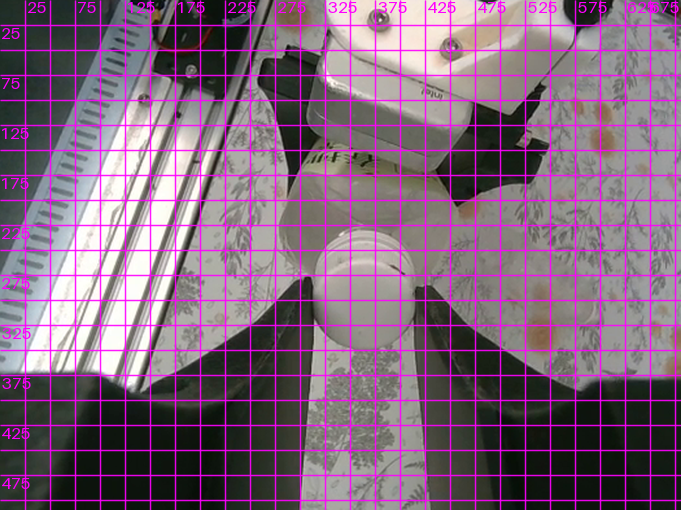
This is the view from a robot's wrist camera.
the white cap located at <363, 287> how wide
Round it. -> 3 cm
